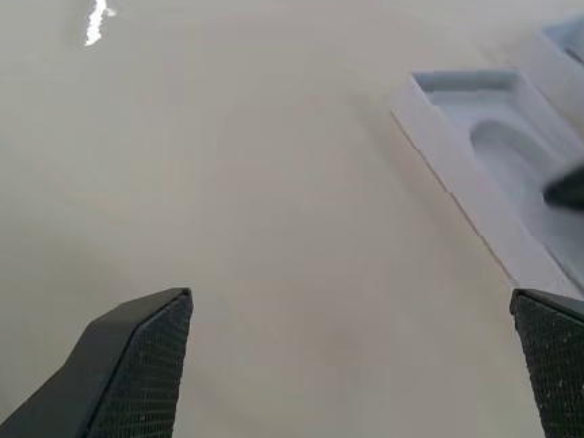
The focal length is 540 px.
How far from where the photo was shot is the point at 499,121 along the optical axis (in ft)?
0.947

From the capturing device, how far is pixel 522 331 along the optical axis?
0.321 feet

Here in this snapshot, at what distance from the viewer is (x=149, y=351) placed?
78 mm

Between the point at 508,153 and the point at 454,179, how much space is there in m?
0.061

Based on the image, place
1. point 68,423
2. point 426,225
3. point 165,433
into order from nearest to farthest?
point 68,423 < point 165,433 < point 426,225

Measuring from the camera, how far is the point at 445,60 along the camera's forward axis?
1.082 ft

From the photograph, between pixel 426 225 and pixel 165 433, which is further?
pixel 426 225

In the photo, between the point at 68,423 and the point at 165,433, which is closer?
the point at 68,423

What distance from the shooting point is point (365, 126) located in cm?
25.5

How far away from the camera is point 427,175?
249mm

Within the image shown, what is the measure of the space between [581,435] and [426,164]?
0.189 metres

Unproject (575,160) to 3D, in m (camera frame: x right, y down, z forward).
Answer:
(0.157, -0.032, 0.294)

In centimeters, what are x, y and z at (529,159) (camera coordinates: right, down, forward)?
(12.7, -3.2, 28.6)

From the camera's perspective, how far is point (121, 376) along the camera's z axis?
6.7 centimetres

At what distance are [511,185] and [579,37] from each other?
0.204 m

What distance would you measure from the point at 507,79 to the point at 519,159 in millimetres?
51

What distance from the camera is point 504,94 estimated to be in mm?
307

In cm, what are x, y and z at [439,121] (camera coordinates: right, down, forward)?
(6.7, -4.4, 24.4)

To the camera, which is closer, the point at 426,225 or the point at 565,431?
the point at 565,431

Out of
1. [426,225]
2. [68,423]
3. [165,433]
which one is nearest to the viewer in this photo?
[68,423]

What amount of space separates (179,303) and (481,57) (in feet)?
1.043

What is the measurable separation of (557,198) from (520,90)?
9.3 cm

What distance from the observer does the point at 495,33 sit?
385 millimetres
